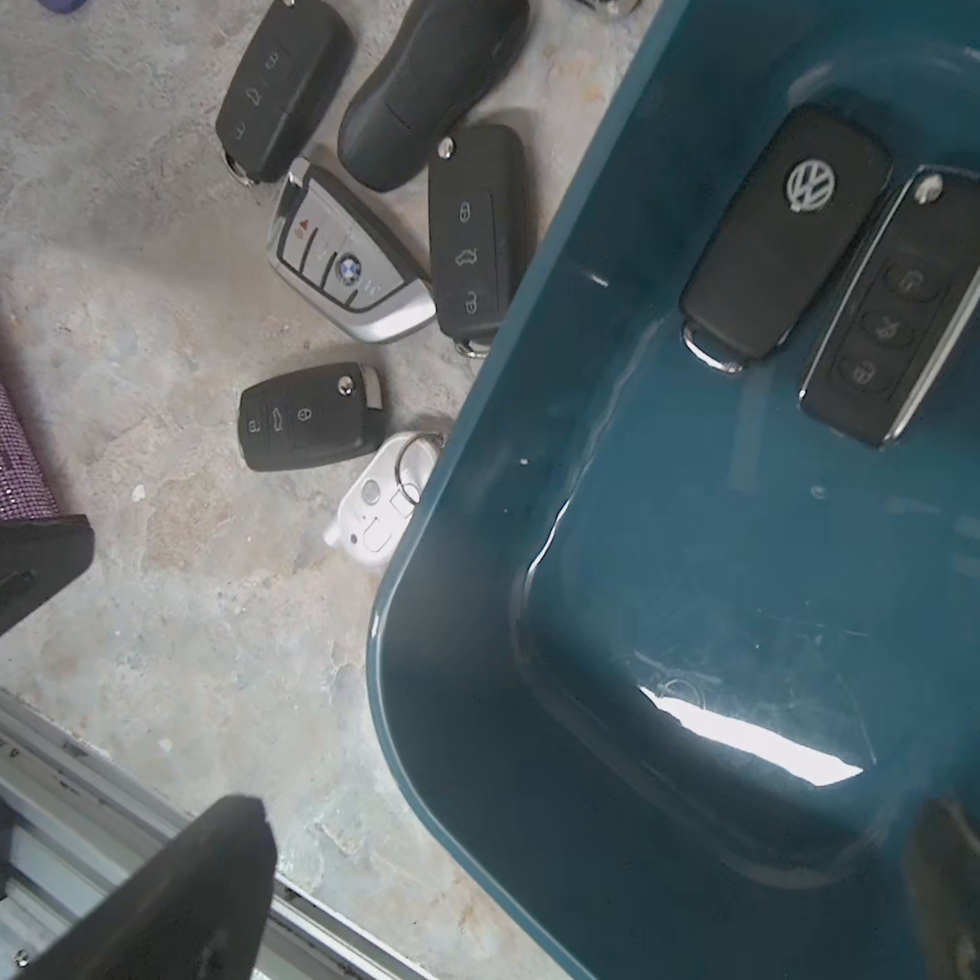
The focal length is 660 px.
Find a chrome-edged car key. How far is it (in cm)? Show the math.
Position in the image: (343, 260)
Endpoints: (281, 197), (410, 330)
Span in pixels = √((410 − 281)² + (330 − 197)²) = 185 px
Actual span ≈ 7.3 cm
Depth = focal length × actual span / span in pixels = 660 × 7.3 / 185 = 26.0 cm
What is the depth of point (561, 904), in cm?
17.6
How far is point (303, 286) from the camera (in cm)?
25.8
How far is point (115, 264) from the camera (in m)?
0.312
